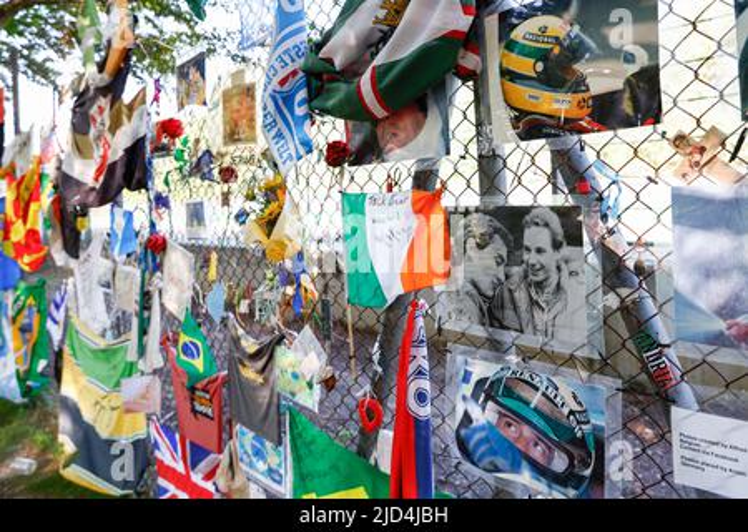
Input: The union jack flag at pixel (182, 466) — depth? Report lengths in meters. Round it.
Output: 2.22 meters
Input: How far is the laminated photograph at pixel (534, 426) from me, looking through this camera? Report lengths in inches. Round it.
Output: 51 inches
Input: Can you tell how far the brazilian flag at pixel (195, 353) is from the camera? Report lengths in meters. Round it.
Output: 2.10 meters
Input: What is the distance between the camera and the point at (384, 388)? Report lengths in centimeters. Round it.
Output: 158 centimeters
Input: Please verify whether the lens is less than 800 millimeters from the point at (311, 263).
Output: no
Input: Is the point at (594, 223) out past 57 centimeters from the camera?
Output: yes
